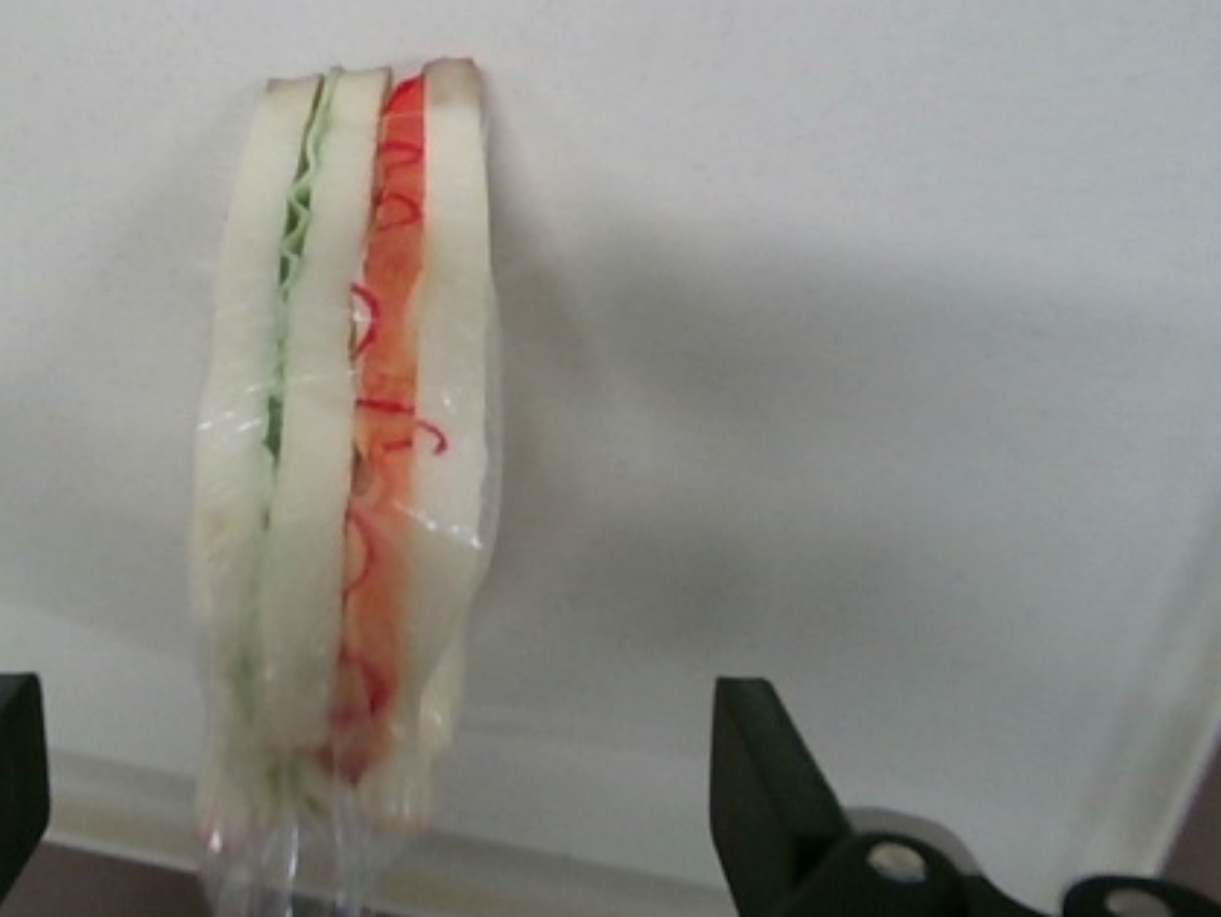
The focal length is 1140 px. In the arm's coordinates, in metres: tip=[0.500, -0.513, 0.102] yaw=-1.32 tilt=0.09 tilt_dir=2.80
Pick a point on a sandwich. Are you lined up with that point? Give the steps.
Sandwich: at (346, 509)
Where the gripper would land: (397, 652)
Gap right in the picture ≈ -0.008 m
Gap up in the picture ≈ 0.023 m
Picture right, in the arm's axes = (cos(yaw), sin(yaw)) = (cos(-1.32), sin(-1.32)) = (0.248, -0.969)
Picture up, in the arm's axes = (-sin(yaw), cos(yaw)) = (0.969, 0.248)
Move = gap right × picture right + gap up × picture up = -0.008 × (0.248, -0.969) + 0.023 × (0.969, 0.248) = (0.020, 0.013) m
New position = tip + move = (0.500, -0.513) + (0.020, 0.013) = (0.520, -0.500) m
Length of the move = √(0.020² + 0.013²) = 0.024 m
Lined up (within 0.02 m)? 0.024 ≥ 0.02, so no
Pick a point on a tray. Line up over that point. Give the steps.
Tray: at (936, 200)
Where the gripper would land: (397, 652)
Gap right in the picture ≈ 0.107 m
Gap up in the picture ≈ 0.058 m
Picture right, in the arm's axes = (cos(yaw), sin(yaw)) = (cos(-1.32), sin(-1.32)) = (0.248, -0.969)
Picture up, in the arm's axes = (-sin(yaw), cos(yaw)) = (0.969, 0.248)
Move = gap right × picture right + gap up × picture up = 0.107 × (0.248, -0.969) + 0.058 × (0.969, 0.248) = (0.083, -0.089) m
New position = tip + move = (0.500, -0.513) + (0.083, -0.089) = (0.583, -0.602) m
Length of the move = √(0.083² + (-0.089)²) = 0.122 m
Lined up before the move (within 0.02 m)? 0.122 ≥ 0.02, so no
